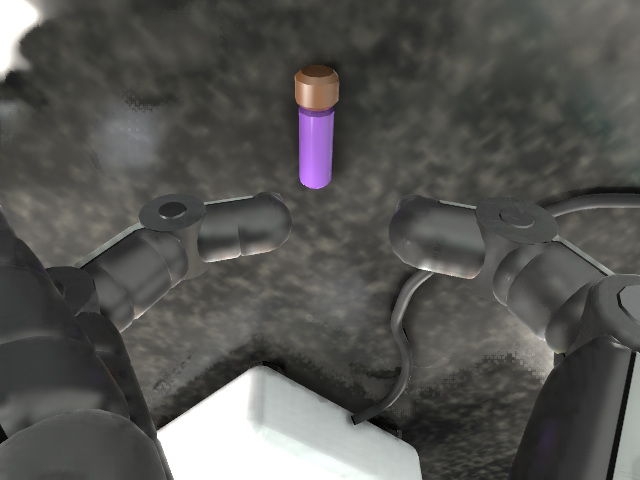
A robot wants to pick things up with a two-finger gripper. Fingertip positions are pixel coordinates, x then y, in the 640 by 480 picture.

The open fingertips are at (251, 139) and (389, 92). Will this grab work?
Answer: Yes

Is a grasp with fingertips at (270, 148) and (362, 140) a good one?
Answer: Yes

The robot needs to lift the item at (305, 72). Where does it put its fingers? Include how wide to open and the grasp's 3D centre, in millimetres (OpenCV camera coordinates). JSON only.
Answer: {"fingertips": [[270, 126], [361, 126]], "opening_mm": 35, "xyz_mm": [-2, -44, 171]}

